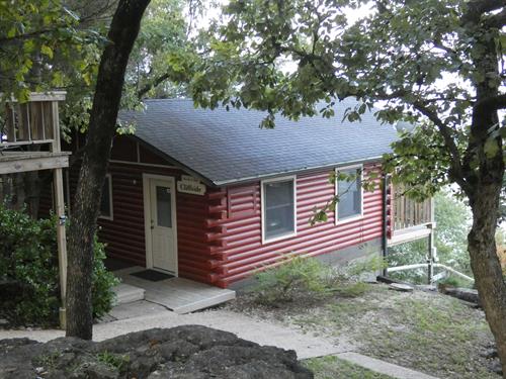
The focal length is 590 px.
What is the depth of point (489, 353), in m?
9.430
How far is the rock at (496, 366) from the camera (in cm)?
889.1
